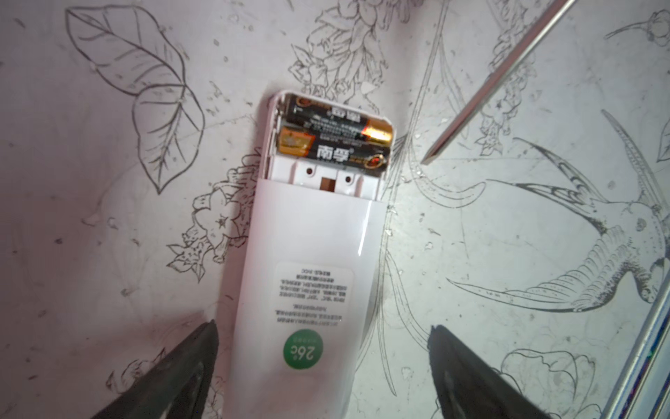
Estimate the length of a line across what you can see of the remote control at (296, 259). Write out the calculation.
True size ≈ 5.2 cm
Edges: (246, 252), (377, 272)
Size in pixels = √((377 − 246)² + (272 − 252)²) = 133 px
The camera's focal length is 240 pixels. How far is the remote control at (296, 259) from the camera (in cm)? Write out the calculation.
Distance = focal length × true size / size in pixels = 240 × 5.2 / 133 = 9.4 cm
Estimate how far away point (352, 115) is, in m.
0.093
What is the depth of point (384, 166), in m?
0.095
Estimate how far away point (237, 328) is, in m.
0.094
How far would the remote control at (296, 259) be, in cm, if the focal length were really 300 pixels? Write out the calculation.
Distance = focal length × true size / size in pixels = 300 × 5.2 / 133 = 11.7 cm
